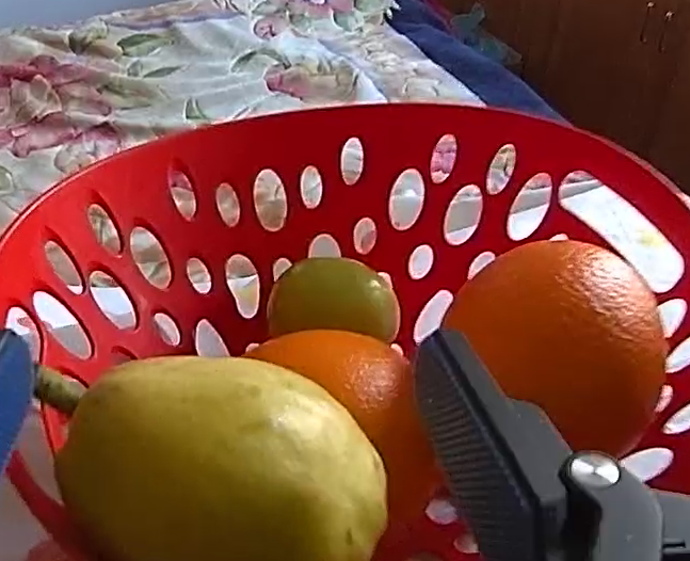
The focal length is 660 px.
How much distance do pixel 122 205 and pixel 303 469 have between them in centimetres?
15.0

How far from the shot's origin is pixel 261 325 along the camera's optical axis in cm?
28.4

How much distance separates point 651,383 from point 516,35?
1.74 m

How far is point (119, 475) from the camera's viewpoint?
116mm

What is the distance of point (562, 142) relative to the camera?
267 millimetres

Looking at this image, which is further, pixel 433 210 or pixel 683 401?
pixel 433 210

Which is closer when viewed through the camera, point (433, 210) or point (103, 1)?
point (433, 210)

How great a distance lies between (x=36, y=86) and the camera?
92.6cm

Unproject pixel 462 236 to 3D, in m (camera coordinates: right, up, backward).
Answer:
(0.054, 0.019, -0.299)

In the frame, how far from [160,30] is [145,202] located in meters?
0.99

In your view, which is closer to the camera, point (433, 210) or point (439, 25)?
point (433, 210)

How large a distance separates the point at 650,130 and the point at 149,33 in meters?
1.15

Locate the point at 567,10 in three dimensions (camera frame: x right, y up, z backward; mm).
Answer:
(598, 659, -1516)

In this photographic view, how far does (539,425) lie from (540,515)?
0.063ft

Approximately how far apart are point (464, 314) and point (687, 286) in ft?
0.32

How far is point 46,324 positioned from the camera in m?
0.20

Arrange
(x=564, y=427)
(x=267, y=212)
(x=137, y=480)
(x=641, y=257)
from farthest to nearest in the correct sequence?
(x=641, y=257), (x=267, y=212), (x=564, y=427), (x=137, y=480)

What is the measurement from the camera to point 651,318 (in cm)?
18.3

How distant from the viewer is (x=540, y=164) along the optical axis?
10.78 inches

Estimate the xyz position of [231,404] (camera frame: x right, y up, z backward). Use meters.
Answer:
(-0.021, -0.024, -0.124)

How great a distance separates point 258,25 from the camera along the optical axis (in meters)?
1.15

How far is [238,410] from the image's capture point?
0.12 metres

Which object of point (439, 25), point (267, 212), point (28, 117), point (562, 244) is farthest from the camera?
point (439, 25)
